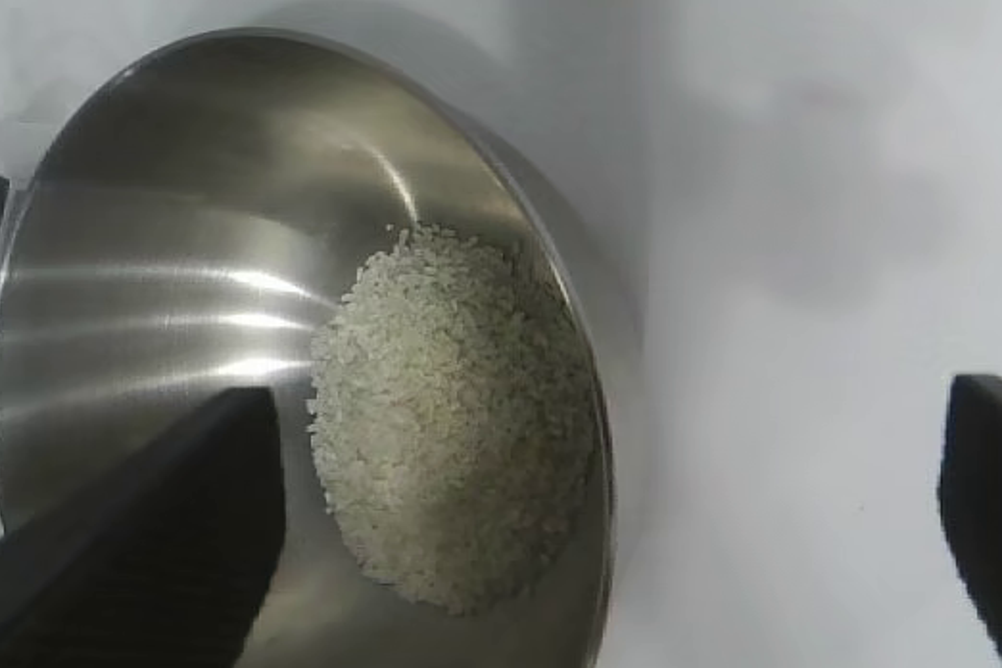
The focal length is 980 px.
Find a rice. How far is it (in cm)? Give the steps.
Position in the image: (453, 432)
Edge pixels: (452, 233), (452, 613)
Size in the image = 613 - 233 = 380 px
Actual size: about 11.4 cm
Distance from the camera = focal length * actual size / size in the image = 980 * 11.4 / 380 = 29.4 cm
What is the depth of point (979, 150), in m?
0.252
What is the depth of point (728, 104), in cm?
27.8
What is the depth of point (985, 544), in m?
0.111
